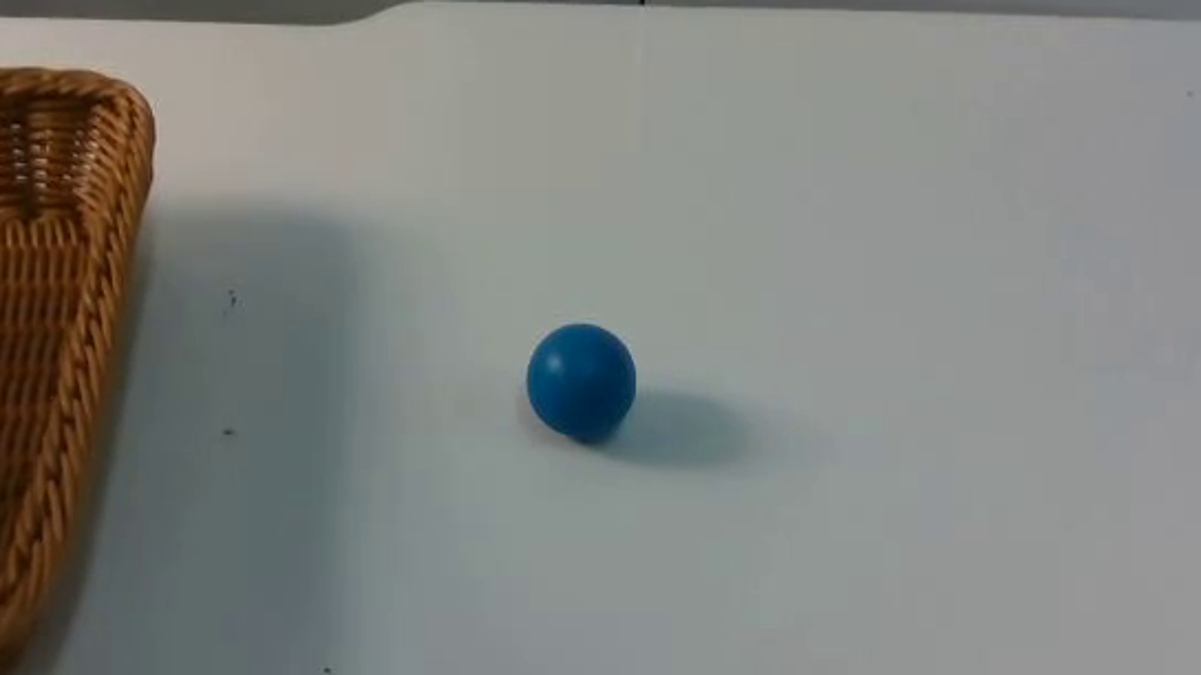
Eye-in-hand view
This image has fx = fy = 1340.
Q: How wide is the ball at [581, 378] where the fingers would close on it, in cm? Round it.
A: 4 cm
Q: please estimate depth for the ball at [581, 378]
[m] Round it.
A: 0.50 m
